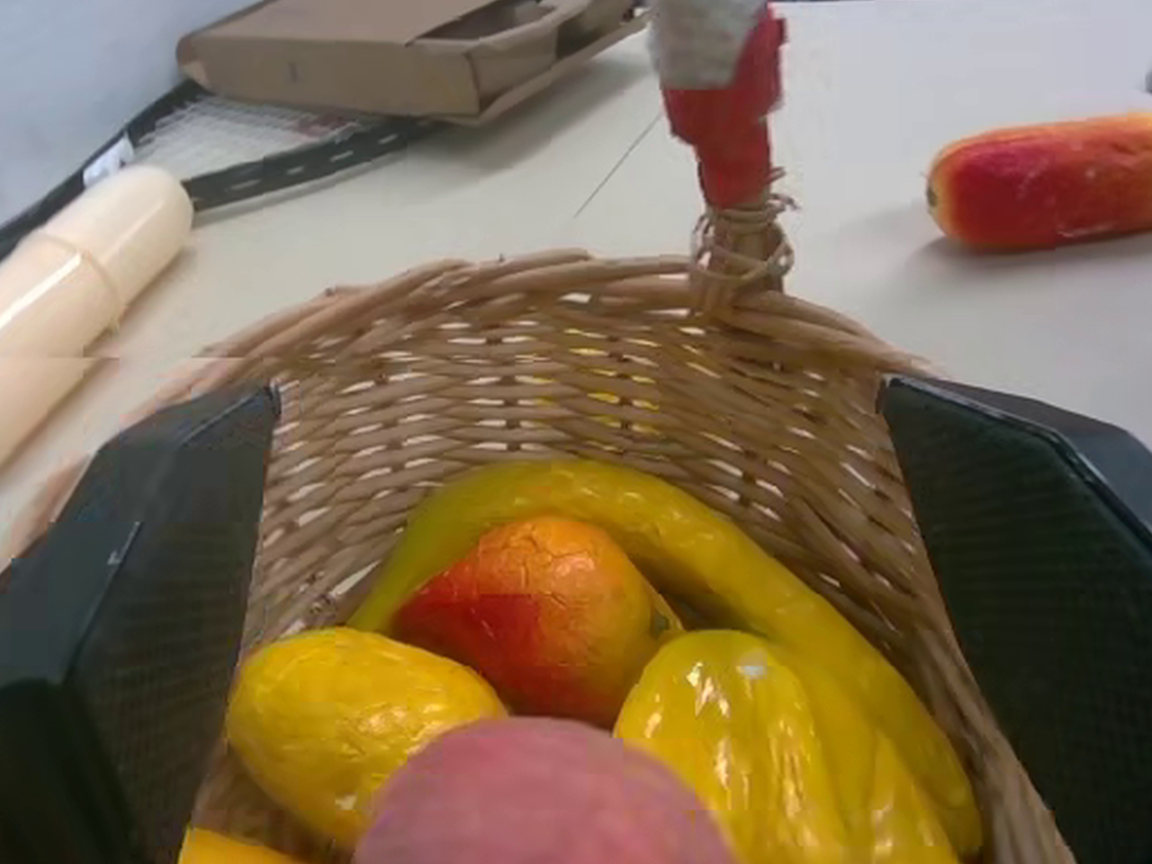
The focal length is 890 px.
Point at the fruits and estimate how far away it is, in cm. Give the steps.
Pixel: (536, 615)
Edge pixels: (492, 685), (593, 527)
Span in the image = √((593 - 492)² + (685 - 527)²) = 188 px
Actual span ≈ 4.4 cm
Distance = focal length · actual span / span in the image = 890 · 4.4 / 188 = 20.8 cm
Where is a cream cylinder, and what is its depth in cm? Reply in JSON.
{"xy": [32, 331], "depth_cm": 39.9}
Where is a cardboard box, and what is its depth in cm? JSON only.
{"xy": [415, 28], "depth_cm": 57.6}
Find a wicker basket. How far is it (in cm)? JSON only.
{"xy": [547, 367], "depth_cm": 24.7}
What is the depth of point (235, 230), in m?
0.537
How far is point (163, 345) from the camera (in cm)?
44.5
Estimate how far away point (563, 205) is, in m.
0.483
